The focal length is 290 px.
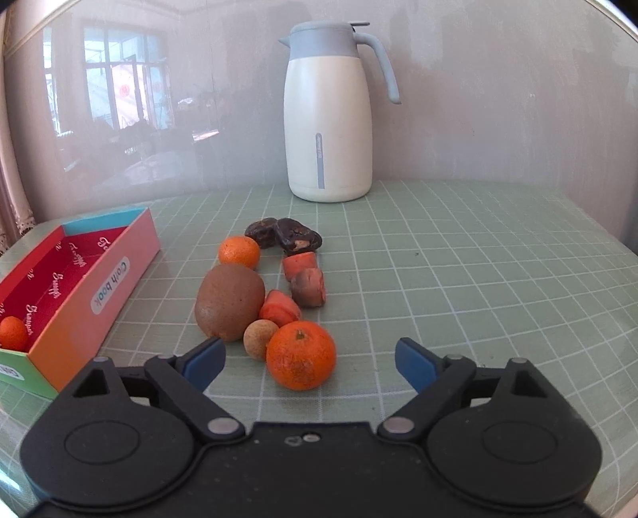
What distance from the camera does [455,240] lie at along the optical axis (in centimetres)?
31.0

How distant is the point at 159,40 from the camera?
365 millimetres

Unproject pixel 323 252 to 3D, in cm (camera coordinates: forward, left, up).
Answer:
(30.4, -1.2, 1.8)

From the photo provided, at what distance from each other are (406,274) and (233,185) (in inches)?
15.23

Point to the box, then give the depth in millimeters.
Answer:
(120,275), 243 millimeters

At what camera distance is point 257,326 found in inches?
7.35

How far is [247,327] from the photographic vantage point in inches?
7.70

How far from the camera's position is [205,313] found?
18.9 centimetres

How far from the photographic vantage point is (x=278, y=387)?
175 millimetres

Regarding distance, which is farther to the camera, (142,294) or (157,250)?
(157,250)

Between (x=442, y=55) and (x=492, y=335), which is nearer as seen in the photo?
(x=492, y=335)

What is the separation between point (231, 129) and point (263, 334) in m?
0.424

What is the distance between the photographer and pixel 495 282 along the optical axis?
243 millimetres

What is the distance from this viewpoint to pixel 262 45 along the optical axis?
1.271ft

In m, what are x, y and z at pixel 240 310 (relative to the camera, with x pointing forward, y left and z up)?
(0.192, 0.048, -0.027)

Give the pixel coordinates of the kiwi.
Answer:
(229, 307)

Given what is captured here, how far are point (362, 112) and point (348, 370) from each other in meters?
0.328

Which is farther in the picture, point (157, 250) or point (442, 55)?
point (442, 55)

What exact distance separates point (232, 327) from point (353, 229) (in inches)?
7.92
